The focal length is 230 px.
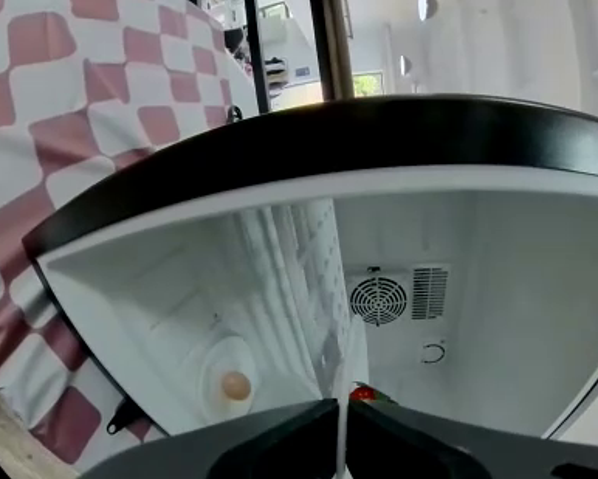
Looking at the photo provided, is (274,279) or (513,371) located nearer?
(513,371)

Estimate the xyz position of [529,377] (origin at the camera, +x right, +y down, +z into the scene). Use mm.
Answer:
(202, 114, 121)

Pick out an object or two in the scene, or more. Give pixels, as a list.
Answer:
- plate [341, 431]
- wire shelf [296, 281]
- strawberry [364, 397]

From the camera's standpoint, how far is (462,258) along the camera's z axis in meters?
0.256

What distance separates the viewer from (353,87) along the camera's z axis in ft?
1.947

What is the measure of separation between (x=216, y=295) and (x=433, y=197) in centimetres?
33.8

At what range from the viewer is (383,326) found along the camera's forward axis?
32.1 centimetres

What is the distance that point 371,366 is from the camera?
1.175 ft

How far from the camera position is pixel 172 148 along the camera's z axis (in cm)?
8.2

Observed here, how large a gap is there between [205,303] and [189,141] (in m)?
0.306

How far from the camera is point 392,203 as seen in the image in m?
0.263

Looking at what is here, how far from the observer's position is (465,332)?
0.266 m

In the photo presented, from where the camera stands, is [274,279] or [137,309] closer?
[137,309]

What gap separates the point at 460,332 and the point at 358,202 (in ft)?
0.823

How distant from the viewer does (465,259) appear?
25.5cm

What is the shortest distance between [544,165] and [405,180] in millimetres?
47

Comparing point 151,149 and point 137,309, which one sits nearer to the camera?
point 137,309

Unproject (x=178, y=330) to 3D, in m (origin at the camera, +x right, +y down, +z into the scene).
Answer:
(-0.163, 0.114, 0.285)
